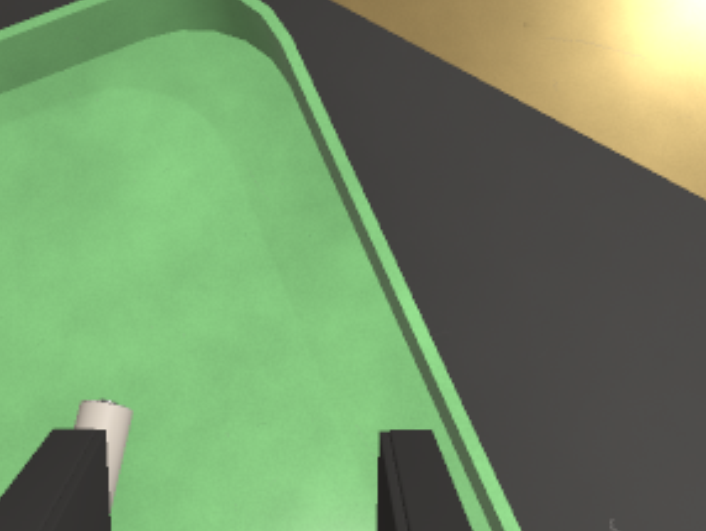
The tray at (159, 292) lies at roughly 0.27 m from the camera.
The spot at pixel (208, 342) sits 0.27 m from the camera.
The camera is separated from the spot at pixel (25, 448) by 0.26 m.
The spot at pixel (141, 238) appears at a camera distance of 0.28 m.
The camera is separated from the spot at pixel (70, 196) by 0.28 m.
